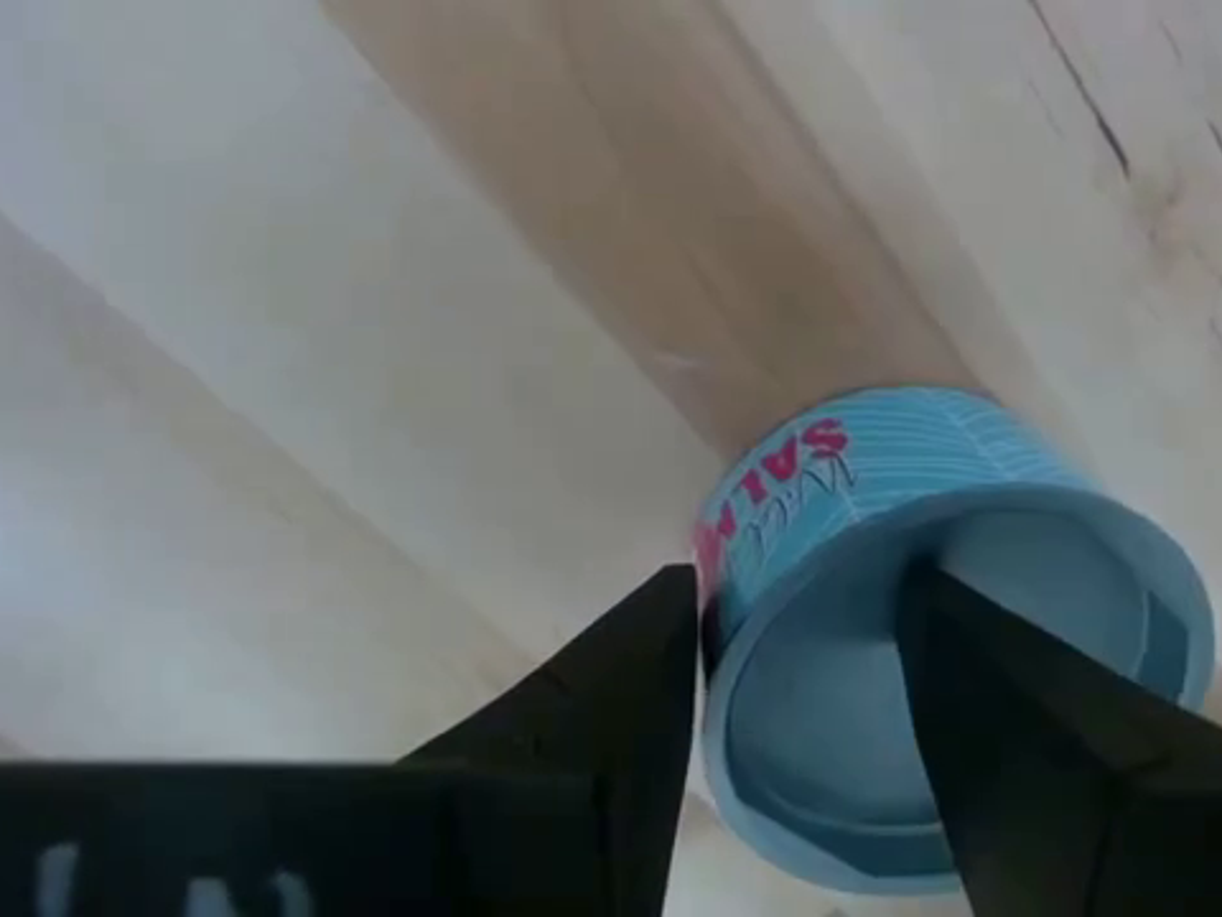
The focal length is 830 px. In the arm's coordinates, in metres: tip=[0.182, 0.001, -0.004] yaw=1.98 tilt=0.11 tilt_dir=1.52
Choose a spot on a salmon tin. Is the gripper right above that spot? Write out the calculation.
Salmon tin: at (833, 683)
Where the gripper would land: (803, 605)
Error right in the picture ≈ 0.004 m
Error up in the picture ≈ -0.011 m
Picture right, in the arm's axes = (cos(yaw), sin(yaw)) = (cos(1.98), sin(1.98)) = (-0.398, 0.917)
Picture up, in the arm's axes = (-sin(yaw), cos(yaw)) = (-0.917, -0.398)
Move = error right · picture right + error up · picture up = 0.004 · (-0.398, 0.917) + (-0.011) · (-0.917, -0.398) = (0.008, 0.008) m
Target = tip + move = (0.182, 0.001) + (0.008, 0.008) = (0.190, 0.009) m
Distance to move = √(0.008² + 0.008²) = 0.011 m
Lined up (within 0.02 m)? 0.011 < 0.02, so yes
